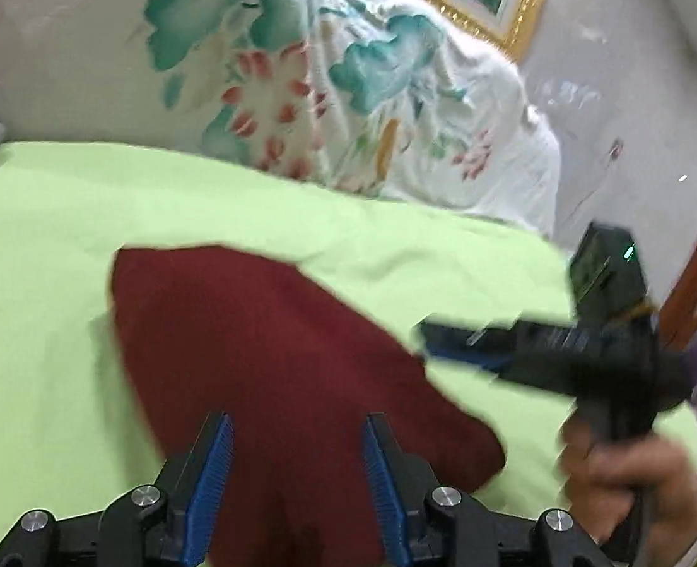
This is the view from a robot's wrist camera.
Need the farther of the dark red knitted sweater located at (x=256, y=340) and the floral pillow located at (x=243, y=55) from the camera.
1: the floral pillow
2: the dark red knitted sweater
1
Need the farther of the spot at pixel (x=280, y=351) and the spot at pixel (x=262, y=528) from the camera.
1: the spot at pixel (x=280, y=351)
2: the spot at pixel (x=262, y=528)
1
Need the farther of the spot at pixel (x=497, y=278) and the spot at pixel (x=203, y=170) from the camera.
1: the spot at pixel (x=203, y=170)
2: the spot at pixel (x=497, y=278)
2
Need the farther of the spot at pixel (x=549, y=110) and the spot at pixel (x=149, y=12) from the camera.
1: the spot at pixel (x=549, y=110)
2: the spot at pixel (x=149, y=12)
1
Could you check if the spot at pixel (x=611, y=238) is closer to the camera than 40 centimetres?
1: Yes
2: No
1
